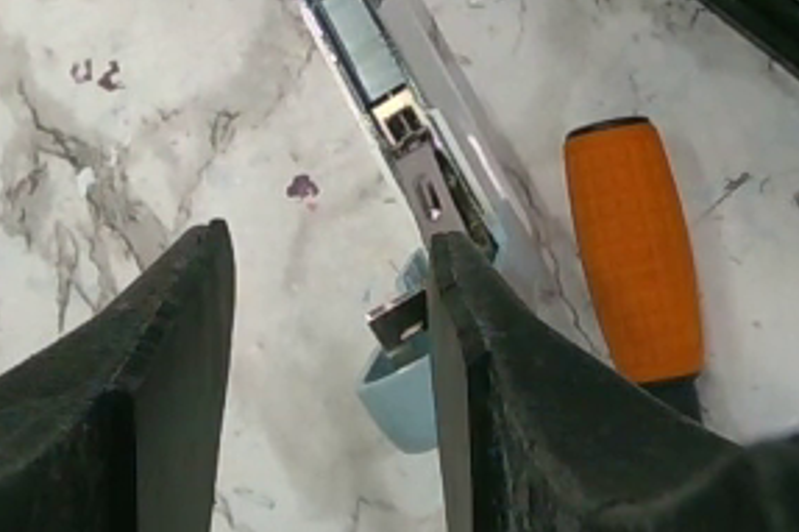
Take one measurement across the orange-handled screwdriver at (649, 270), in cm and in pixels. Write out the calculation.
True size ≈ 2.5 cm
Edges: (588, 282), (692, 262)
Size in the image = √((692 − 588)² + (282 − 262)²) = 106 px
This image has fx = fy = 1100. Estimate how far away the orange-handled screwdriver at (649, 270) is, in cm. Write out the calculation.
Depth = focal length × true size ÷ size in the image = 1100 × 2.5 ÷ 106 = 25.9 cm
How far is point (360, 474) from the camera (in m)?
0.300
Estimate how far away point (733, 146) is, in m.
0.283
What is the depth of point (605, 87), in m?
0.298
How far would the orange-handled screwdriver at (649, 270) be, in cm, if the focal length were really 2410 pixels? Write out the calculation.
Depth = focal length × true size ÷ size in the image = 2410 × 2.5 ÷ 106 = 56.8 cm
